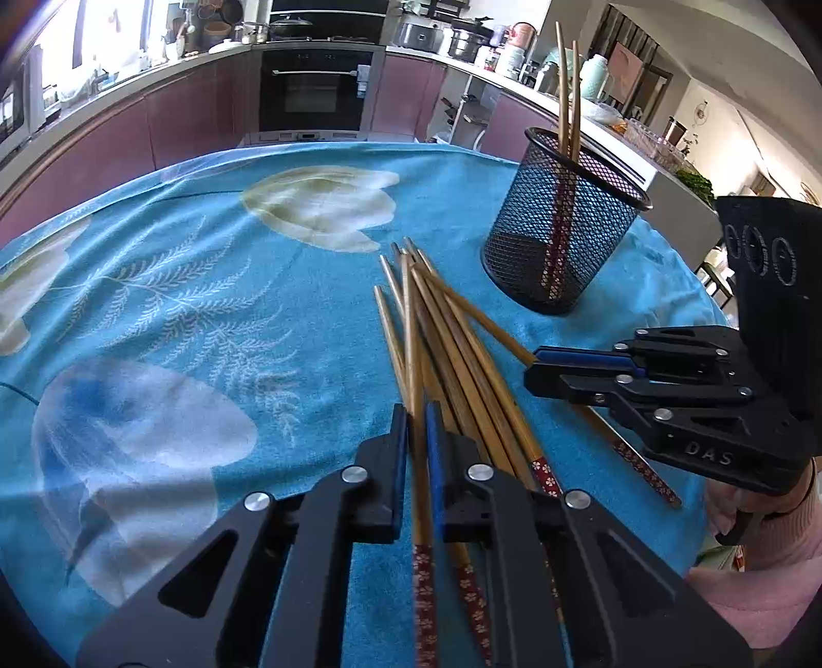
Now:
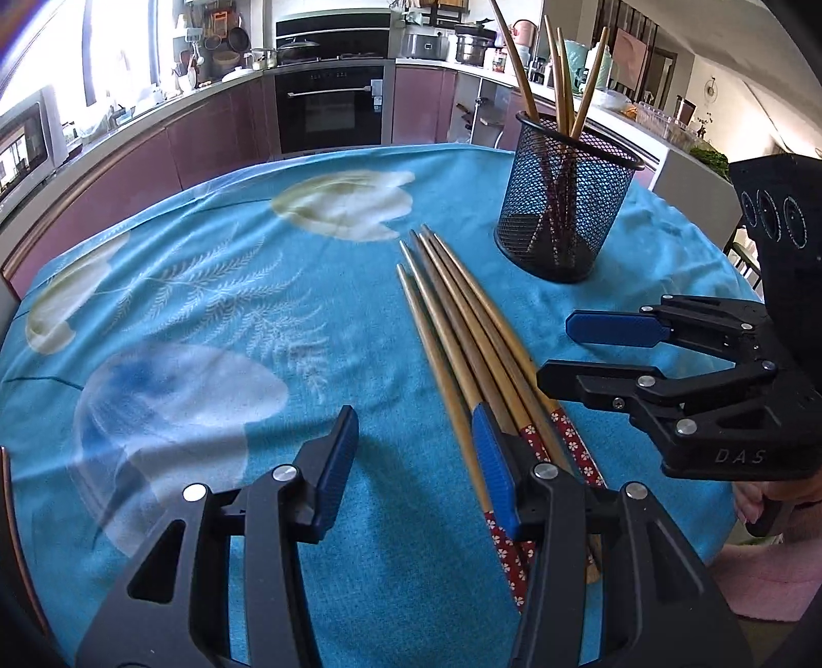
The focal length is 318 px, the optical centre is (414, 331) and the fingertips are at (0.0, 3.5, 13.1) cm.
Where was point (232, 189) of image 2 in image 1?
[202, 175]
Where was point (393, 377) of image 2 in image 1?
[371, 419]
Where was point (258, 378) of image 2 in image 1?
[223, 413]
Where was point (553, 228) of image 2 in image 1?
[547, 257]
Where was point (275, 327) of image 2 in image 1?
[241, 351]
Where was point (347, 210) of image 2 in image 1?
[324, 212]
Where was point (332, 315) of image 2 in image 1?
[304, 340]
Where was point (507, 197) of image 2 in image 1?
[500, 215]
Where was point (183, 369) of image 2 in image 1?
[142, 394]
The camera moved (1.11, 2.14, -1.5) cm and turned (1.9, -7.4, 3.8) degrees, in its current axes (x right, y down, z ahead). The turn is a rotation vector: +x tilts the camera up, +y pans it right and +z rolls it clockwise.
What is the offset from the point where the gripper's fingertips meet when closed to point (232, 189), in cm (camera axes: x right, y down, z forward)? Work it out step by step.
In image 1: (202, 175)
Lens distortion: large, but it has little effect on this depth
With the camera's turn undone = (202, 175) rotated by (-1.9, 7.4, -3.8) degrees = (251, 210)
Parallax in y = 210 - 189 = 21 px
Pixels from centre = 210 - 331 = -121 px
Depth = (focal length · move down - pixels from centre · move ahead) / parallax = (318 · 2.14 - (-121) · (-1.5)) / 21 = (680.52 - 181.5) / 21 = 499.02 / 21 = 23.8 cm
Right of the camera ≈ -17.0 cm
Down from the camera ≈ -13.3 cm
From the fingertips = (right, down, depth) - fingertips = (-17.0, -13.3, 23.8) - (0.0, 3.5, 13.1) = (-17.0, -16.8, 10.7) cm
Between the fingers? no
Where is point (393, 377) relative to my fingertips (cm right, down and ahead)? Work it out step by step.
In image 1: (371, 419)
Lens distortion: small
With the camera's turn undone = (371, 419) rotated by (-1.9, 7.4, -3.8) degrees = (418, 431)
Parallax in y = 431 - 377 = 54 px
Pixels from centre = 431 - 331 = 100 px
Depth = (focal length · move down - pixels from centre · move ahead) / parallax = (318 · 2.14 - 100 · (-1.5)) / 54 = (680.52 - (-150)) / 54 = 830.52 / 54 = 15.4 cm
Right of the camera = (x - centre x) · depth / focal length = (393 - 414) · 15.4 / 318 = -1.0 cm
Down from the camera = (y - centre y) · depth / focal length = (377 - 331) · 15.4 / 318 = 2.2 cm
From the fingertips = (right, down, depth) - fingertips = (-1.0, 2.2, 15.4) - (0.0, 3.5, 13.1) = (-1.0, -1.3, 2.3) cm
Between the fingers? no
